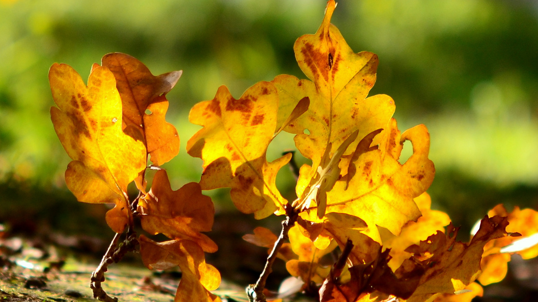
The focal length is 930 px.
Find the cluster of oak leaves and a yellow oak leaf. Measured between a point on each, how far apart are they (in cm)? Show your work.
Cluster of oak leaves: at (319, 207), depth ≈ 38.7 cm
Yellow oak leaf: at (351, 138), depth ≈ 39.1 cm
Gap across the image ≈ 3.2 cm
Depth gap = 39.1 - 38.7 = 0.4 cm
Total distance = sqrt(gap across the image^2 + depth gap^2) = sqrt(3.2^2 + 0.4^2) = 3.2 cm
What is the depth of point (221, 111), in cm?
39.4
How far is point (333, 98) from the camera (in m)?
0.404
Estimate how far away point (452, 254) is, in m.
0.411
